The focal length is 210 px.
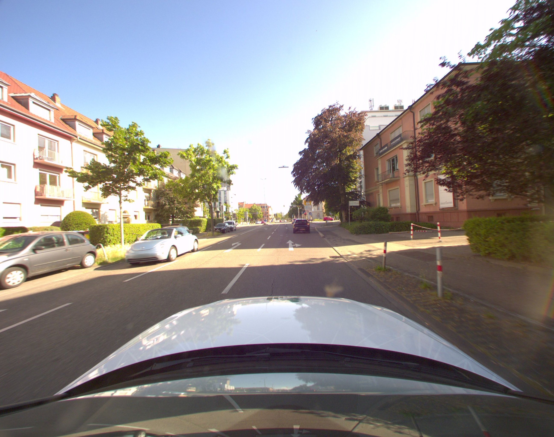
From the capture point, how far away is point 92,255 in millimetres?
8348

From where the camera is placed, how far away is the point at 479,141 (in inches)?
167

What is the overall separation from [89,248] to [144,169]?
4501mm

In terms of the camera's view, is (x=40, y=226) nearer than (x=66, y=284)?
No

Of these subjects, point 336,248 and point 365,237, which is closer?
point 336,248

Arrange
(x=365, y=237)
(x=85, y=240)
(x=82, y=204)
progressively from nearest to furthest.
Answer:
(x=85, y=240)
(x=365, y=237)
(x=82, y=204)

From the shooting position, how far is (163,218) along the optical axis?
3281 centimetres

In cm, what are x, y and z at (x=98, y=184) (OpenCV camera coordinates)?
(-938, -166, 1067)

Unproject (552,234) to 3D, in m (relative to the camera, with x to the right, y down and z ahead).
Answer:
(5.69, 0.35, 4.34)

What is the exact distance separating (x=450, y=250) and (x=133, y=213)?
111ft

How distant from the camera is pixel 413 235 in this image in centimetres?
1342

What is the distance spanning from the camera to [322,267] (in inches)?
263

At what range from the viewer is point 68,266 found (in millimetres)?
7474

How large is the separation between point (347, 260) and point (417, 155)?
14.1 ft

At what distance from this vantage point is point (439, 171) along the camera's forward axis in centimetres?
599

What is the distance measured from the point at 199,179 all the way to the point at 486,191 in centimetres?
2379

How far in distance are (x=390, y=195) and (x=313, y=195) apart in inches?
455

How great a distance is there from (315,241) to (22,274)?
12.7 metres

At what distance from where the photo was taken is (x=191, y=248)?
34.4ft

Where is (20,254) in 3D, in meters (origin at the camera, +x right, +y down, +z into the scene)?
(-7.68, 1.07, 6.12)

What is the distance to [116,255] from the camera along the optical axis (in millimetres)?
10033

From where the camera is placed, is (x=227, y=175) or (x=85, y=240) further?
(x=227, y=175)

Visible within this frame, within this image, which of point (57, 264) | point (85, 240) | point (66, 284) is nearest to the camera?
point (66, 284)
